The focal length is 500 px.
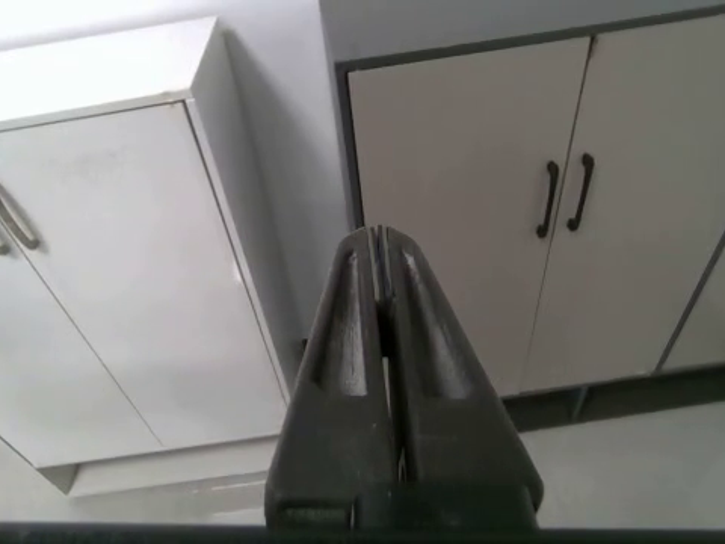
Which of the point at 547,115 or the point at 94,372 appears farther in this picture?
the point at 94,372

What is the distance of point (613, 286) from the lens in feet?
3.059

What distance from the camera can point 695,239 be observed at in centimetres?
87.5

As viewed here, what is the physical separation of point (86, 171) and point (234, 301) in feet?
0.990

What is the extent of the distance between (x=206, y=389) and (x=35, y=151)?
0.557m

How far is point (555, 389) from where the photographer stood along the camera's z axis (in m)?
1.183

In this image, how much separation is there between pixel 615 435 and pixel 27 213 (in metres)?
1.207

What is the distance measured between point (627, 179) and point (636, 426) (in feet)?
2.181

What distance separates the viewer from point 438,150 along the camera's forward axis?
2.170 feet

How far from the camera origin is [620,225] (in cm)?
82.0

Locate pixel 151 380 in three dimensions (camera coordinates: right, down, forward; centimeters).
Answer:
(-41.2, 21.1, 95.3)

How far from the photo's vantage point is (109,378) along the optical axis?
0.932 m

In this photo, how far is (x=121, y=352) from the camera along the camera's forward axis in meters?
0.882

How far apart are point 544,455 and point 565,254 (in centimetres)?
49.8

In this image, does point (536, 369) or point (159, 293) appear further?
point (536, 369)

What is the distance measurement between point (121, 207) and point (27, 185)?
11.2 cm

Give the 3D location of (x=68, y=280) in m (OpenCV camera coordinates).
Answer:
(-0.447, 0.013, 0.736)

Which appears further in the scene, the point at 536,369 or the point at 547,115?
the point at 536,369

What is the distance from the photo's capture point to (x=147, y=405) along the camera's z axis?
1003mm

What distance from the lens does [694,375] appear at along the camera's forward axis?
47.35 inches

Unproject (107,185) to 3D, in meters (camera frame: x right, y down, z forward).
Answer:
(-0.330, -0.113, 0.628)
